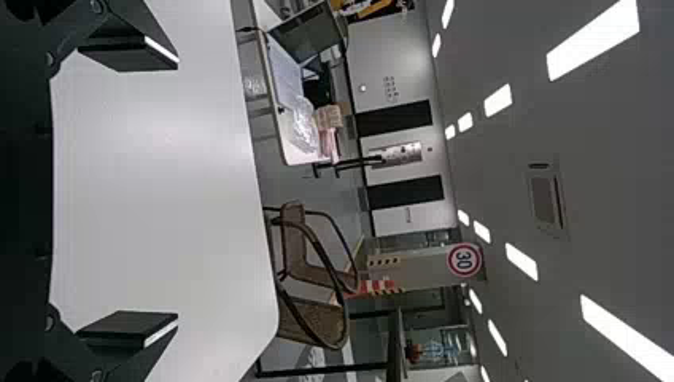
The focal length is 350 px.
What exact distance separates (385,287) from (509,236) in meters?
2.348

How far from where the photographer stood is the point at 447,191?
1023.4 centimetres

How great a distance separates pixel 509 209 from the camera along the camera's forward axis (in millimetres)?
5426

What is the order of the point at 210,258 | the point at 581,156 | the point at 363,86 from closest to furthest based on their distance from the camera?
the point at 210,258
the point at 581,156
the point at 363,86

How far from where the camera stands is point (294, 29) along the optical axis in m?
1.216

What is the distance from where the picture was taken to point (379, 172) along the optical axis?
413.81 inches

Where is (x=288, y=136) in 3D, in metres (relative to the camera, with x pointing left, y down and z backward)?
(0.195, -0.193, -1.251)

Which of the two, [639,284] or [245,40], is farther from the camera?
[639,284]

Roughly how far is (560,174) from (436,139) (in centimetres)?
666.3

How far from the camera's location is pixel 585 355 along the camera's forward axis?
12.022 ft

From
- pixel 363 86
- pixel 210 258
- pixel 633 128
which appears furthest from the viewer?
pixel 363 86

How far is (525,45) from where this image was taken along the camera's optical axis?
12.889 ft

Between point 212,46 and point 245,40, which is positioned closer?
point 212,46

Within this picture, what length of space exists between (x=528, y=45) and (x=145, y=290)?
178.97 inches

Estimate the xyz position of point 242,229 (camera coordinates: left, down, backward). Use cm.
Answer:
(16.1, 6.5, -55.6)

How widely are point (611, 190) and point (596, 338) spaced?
5.342 feet

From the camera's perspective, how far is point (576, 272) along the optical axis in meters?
3.558

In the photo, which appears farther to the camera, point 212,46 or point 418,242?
point 418,242

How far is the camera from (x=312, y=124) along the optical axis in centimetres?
151.6

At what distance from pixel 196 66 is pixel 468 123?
24.120 ft

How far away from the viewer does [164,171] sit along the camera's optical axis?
1.316 ft

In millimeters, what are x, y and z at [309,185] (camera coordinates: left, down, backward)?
(432, -51, -4493)

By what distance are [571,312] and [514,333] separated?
2.752m
